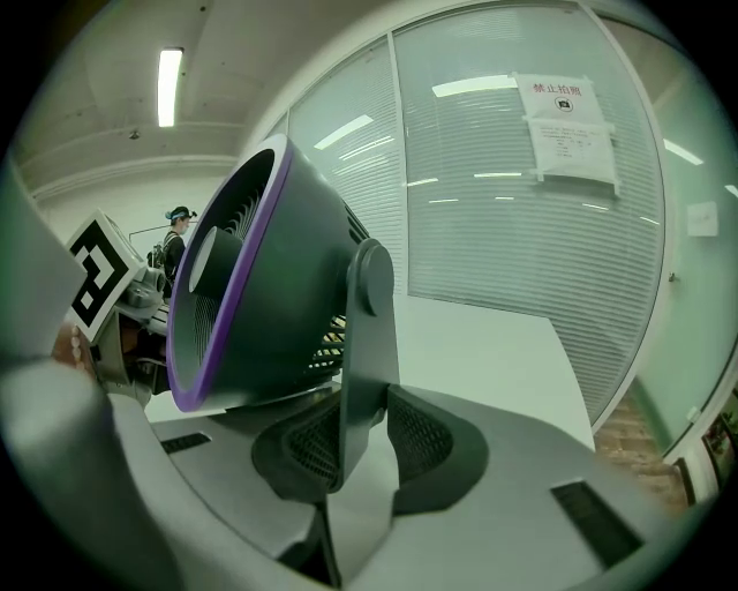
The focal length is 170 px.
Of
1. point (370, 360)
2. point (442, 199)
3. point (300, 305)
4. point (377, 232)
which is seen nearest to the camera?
point (300, 305)

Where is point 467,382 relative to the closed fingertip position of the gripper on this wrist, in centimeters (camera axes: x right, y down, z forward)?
(17.9, 9.5, 16.9)

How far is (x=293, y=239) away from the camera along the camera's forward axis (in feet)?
0.21

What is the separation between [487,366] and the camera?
1.010 feet

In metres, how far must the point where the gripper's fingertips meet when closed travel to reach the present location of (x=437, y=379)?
0.24

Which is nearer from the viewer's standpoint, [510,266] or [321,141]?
[510,266]

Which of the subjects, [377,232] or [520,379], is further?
[377,232]

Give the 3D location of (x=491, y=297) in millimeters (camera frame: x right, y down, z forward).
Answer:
(476, -13, 618)

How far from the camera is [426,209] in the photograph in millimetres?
690

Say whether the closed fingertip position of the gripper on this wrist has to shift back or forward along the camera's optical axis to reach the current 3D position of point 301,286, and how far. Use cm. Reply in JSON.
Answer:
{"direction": "back", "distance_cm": 3.8}

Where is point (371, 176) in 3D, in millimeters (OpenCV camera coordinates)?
(-2, -644, 792)

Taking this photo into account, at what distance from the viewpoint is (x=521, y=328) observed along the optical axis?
430 mm

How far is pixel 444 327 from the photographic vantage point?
491 mm

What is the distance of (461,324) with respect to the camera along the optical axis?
49.6cm

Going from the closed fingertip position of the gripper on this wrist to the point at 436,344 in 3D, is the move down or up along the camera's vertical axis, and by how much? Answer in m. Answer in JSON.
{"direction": "down", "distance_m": 0.056}

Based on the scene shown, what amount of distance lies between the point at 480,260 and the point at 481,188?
27.9 cm

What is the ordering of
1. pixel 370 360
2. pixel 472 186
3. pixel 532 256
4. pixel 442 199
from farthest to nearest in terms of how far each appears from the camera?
pixel 442 199 > pixel 472 186 > pixel 532 256 > pixel 370 360

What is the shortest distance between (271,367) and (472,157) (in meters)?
0.85

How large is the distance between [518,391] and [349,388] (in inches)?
12.87

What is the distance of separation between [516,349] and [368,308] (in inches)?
17.73

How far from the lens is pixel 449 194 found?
614 millimetres

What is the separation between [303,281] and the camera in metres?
0.07

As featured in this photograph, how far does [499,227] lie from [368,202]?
63.4 cm

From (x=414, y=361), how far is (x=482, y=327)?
27.0cm

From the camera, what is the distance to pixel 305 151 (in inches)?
41.60

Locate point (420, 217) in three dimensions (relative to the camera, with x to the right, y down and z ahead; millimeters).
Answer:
(212, -367, 716)

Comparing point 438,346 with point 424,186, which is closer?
point 438,346
